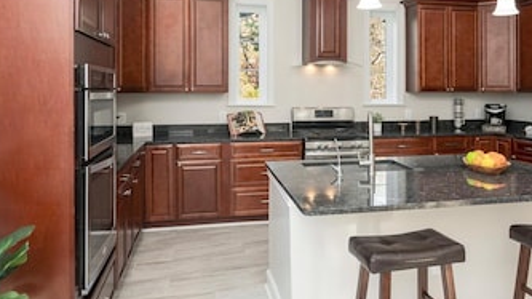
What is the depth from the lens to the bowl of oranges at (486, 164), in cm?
243.9
